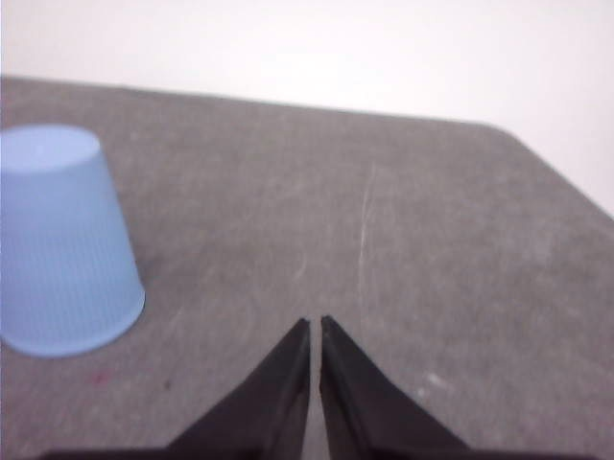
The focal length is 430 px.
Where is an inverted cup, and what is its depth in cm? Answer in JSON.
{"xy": [60, 240], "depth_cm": 22.0}
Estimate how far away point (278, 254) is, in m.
0.35
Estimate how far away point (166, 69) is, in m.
0.66
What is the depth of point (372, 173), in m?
0.51
